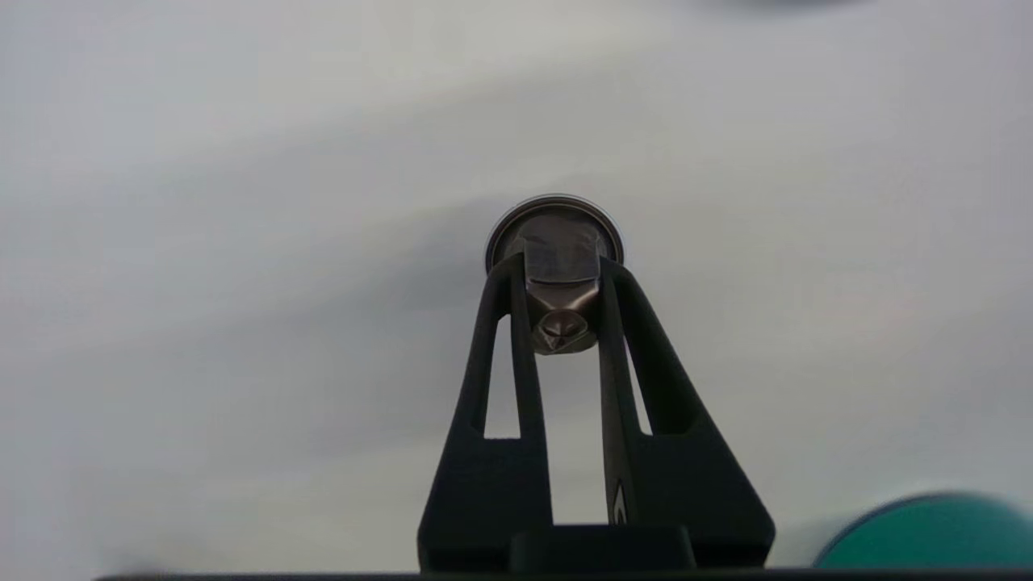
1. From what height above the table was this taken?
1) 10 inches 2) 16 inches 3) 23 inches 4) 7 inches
4
